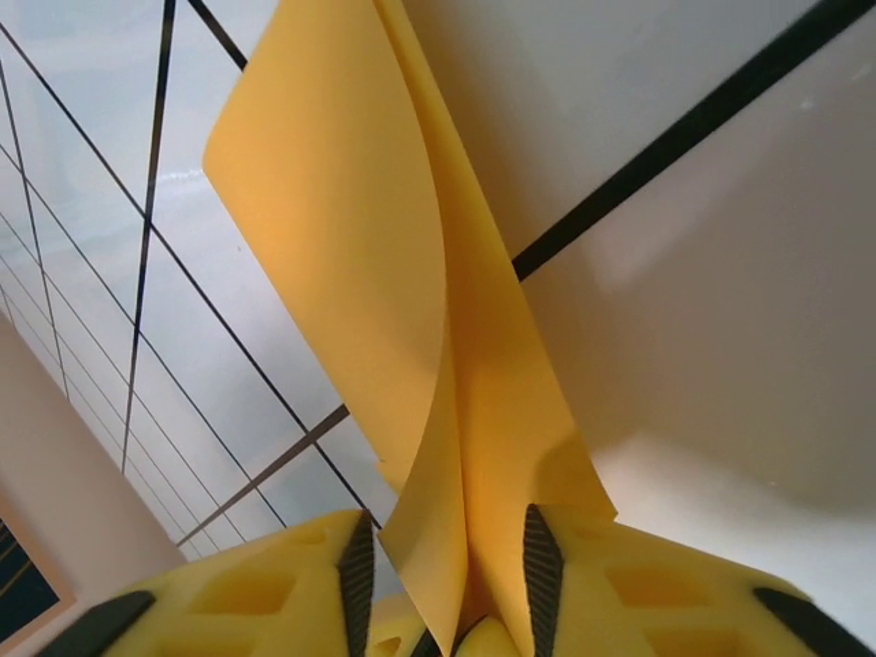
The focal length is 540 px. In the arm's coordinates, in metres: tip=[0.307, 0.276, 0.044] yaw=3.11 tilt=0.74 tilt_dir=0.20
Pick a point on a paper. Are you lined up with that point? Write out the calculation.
Paper: at (336, 163)
Going straight down, the gripper lands at: (515, 466)
Offset right in the picture ~ -0.052 m
Offset up in the picture ~ 0.047 m
Picture right, in the arm's axes = (cos(yaw), sin(yaw)) = (cos(3.11), sin(3.11)) = (-1.000, 0.032)
Picture up, in the arm's axes = (-sin(yaw), cos(yaw)) = (-0.032, -1.000)
Move = offset right * picture right + offset up * picture up = -0.052 * (-1.000, 0.032) + 0.047 * (-0.032, -1.000) = (0.050, -0.049) m
New position = tip + move = (0.307, 0.276) + (0.050, -0.049) = (0.357, 0.227) m
Distance to move = sqrt(0.050**2 + (-0.049)**2) = 0.070 m
Lined up (within 0.02 m)? 0.070 >= 0.02, so no
